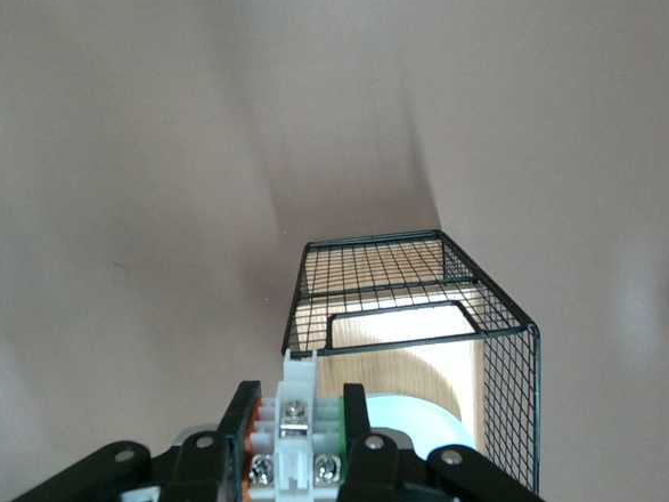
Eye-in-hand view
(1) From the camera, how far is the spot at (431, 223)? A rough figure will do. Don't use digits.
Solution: fifty centimetres
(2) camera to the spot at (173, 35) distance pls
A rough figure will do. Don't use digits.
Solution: forty-five centimetres
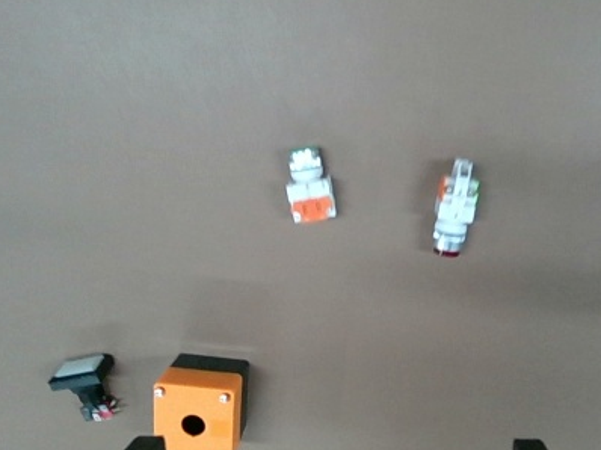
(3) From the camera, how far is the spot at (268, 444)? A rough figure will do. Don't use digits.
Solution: sixty centimetres
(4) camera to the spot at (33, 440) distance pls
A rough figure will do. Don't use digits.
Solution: sixty-three centimetres
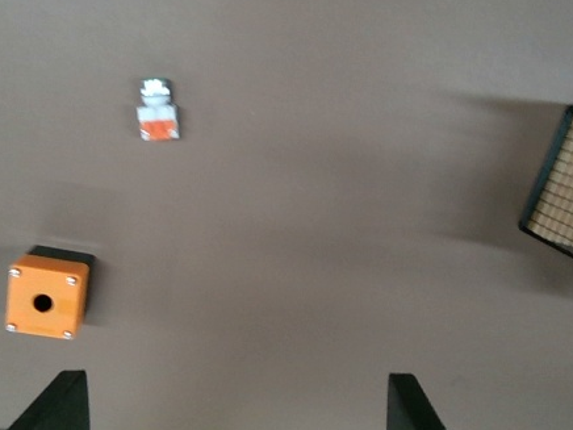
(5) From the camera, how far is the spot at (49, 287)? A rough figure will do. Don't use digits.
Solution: fifty-three centimetres
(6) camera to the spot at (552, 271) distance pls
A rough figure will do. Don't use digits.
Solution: sixty-six centimetres
